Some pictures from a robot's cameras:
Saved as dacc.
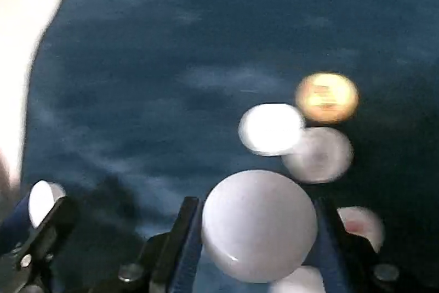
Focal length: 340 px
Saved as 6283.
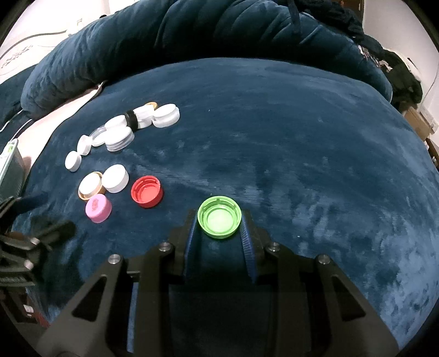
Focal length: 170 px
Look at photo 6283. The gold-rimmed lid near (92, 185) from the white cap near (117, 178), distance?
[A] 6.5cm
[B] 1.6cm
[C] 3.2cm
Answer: C
